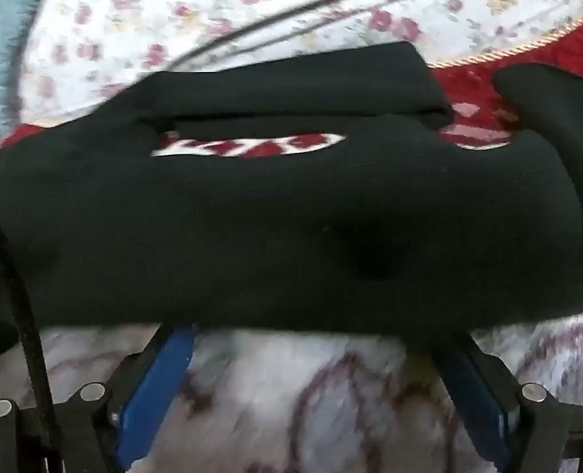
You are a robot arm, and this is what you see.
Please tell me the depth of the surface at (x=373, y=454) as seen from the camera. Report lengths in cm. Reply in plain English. From where the picture was taken, the surface at (x=373, y=454) is about 8.8 cm away.
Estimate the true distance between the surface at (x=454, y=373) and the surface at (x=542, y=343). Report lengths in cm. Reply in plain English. Measured in 3D, the distance from the surface at (x=454, y=373) to the surface at (x=542, y=343) is 4.4 cm.
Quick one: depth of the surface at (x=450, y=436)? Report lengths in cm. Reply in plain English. The distance from the camera to the surface at (x=450, y=436) is 8.7 cm.
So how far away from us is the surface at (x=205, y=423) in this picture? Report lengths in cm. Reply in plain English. From the viewpoint of this photo, the surface at (x=205, y=423) is 9.9 cm away.
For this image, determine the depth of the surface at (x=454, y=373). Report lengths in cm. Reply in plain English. The surface at (x=454, y=373) is at a depth of 8.6 cm.
